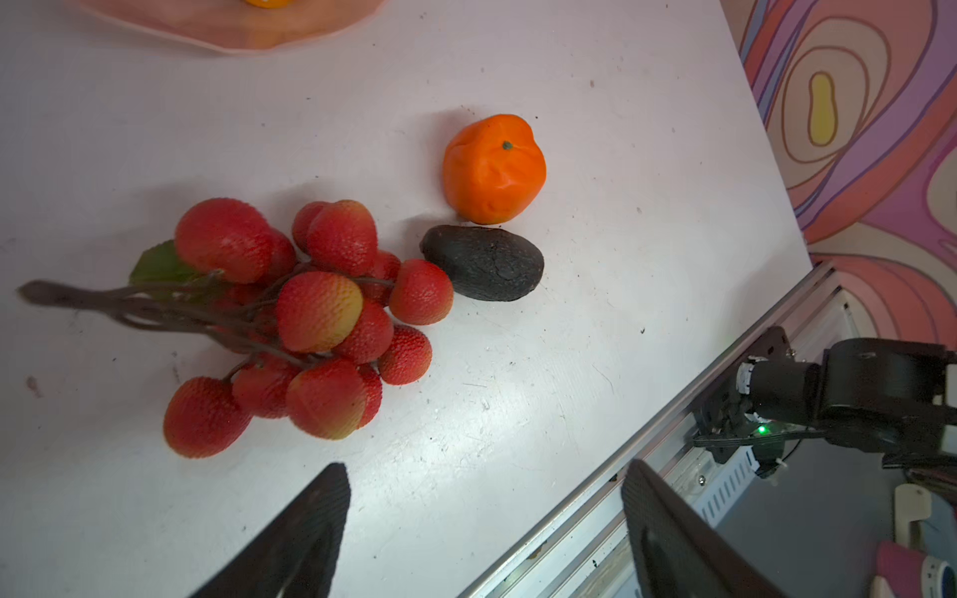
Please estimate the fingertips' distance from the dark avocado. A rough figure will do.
156 millimetres
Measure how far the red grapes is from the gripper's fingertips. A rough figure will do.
104 millimetres
